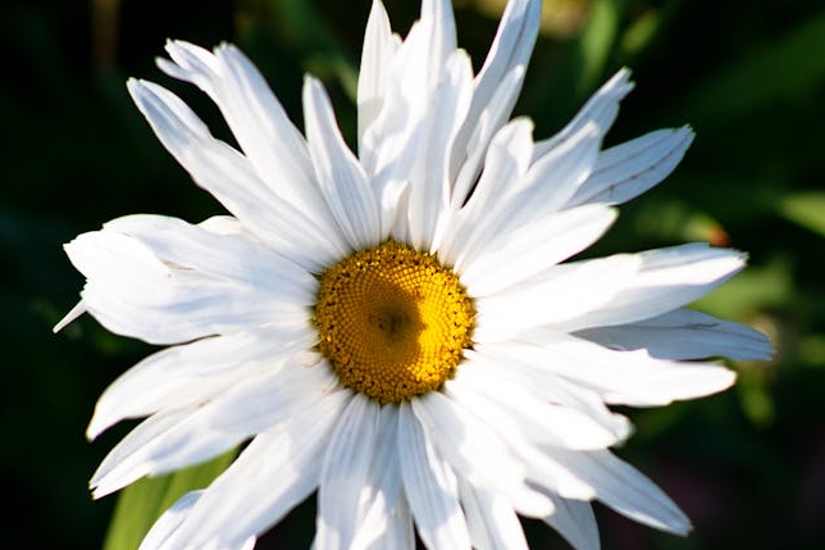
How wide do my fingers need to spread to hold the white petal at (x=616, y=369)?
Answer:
0.010 meters.
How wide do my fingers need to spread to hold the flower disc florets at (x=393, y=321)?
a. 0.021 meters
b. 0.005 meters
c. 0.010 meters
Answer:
a
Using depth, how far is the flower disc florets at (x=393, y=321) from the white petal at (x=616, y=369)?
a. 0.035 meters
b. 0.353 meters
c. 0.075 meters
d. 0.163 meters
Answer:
a
